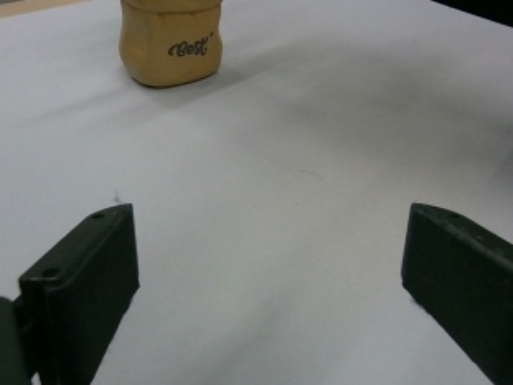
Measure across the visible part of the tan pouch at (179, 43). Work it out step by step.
Actual size ≈ 7.9 cm
Endpoints: (121, 43), (221, 43)
Apparent size = 221 - 121 = 100 px
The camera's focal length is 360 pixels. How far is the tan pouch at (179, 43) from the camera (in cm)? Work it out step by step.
Depth = focal length · actual size / apparent size = 360 · 7.9 / 100 = 28.4 cm
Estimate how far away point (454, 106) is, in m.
0.32
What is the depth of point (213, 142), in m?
0.25
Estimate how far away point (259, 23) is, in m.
0.40
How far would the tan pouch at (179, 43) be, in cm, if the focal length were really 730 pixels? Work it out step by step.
Depth = focal length · actual size / apparent size = 730 · 7.9 / 100 = 57.7 cm
